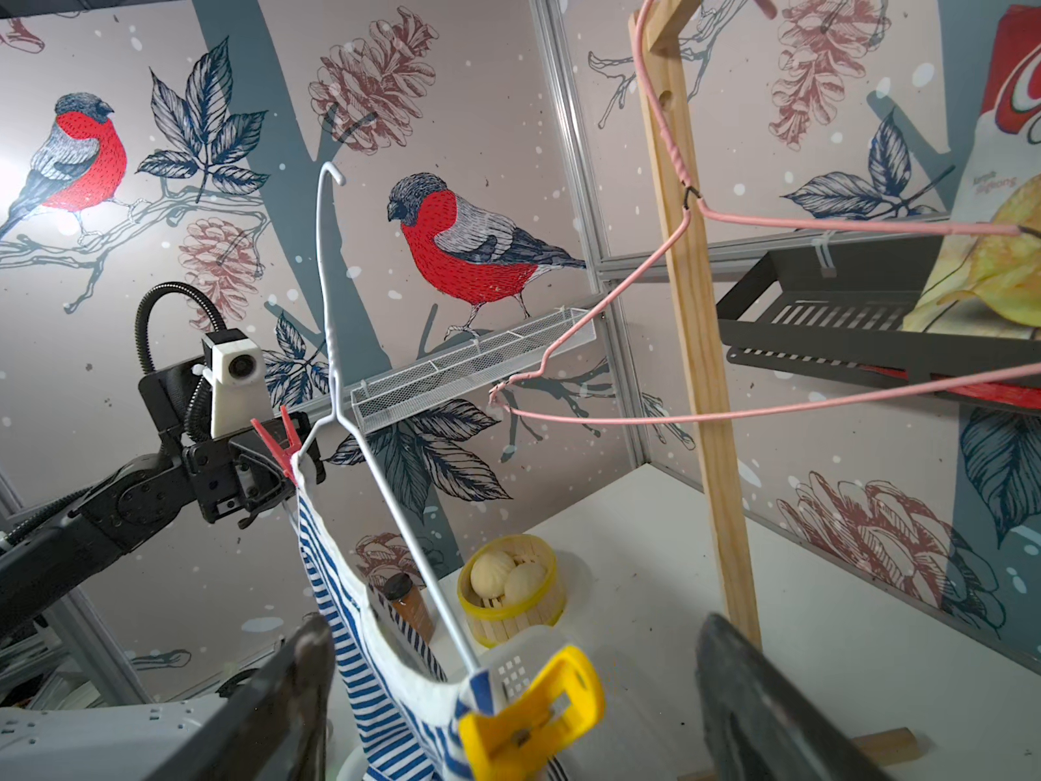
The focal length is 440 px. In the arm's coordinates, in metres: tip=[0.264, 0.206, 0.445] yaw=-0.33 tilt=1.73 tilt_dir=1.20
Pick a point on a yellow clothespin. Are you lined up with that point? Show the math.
Yellow clothespin: at (512, 741)
Spot straight below the gripper: below the picture
Offset right in the picture ≈ -0.003 m
Offset up in the picture ≈ -0.014 m (as if seen from straight overhead; perspective puts the point's pixel above the landing spot)
Picture right, in the arm's axes = (cos(yaw), sin(yaw)) = (cos(-0.33), sin(-0.33)) = (0.946, -0.324)
Picture up, in the arm's axes = (-sin(yaw), cos(yaw)) = (0.324, 0.946)
Move = offset right × picture right + offset up × picture up = -0.003 × (0.946, -0.324) + (-0.014) × (0.324, 0.946) = (-0.007, -0.012) m
Goal = tip + move = (0.264, 0.206) + (-0.007, -0.012) = (0.257, 0.194) m
Length of the move = √((-0.007)² + (-0.012)²) = 0.014 m
Lined up (within 0.02 m)? 0.014 < 0.02, so yes
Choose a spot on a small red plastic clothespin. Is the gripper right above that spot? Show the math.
Small red plastic clothespin: at (282, 453)
Spot straight below the gripper: below the picture
Offset right in the picture ≈ -0.178 m
Offset up in the picture ≈ 0.214 m
Picture right, in the arm's axes = (cos(yaw), sin(yaw)) = (cos(-0.33), sin(-0.33)) = (0.946, -0.324)
Picture up, in the arm's axes = (-sin(yaw), cos(yaw)) = (0.324, 0.946)
Move = offset right × picture right + offset up × picture up = -0.178 × (0.946, -0.324) + 0.214 × (0.324, 0.946) = (-0.099, 0.260) m
Goal = tip + move = (0.264, 0.206) + (-0.099, 0.260) = (0.165, 0.466) m
Length of the move = √((-0.099)² + 0.260²) = 0.278 m
Lined up (within 0.02 m)? 0.278 ≥ 0.02, so no
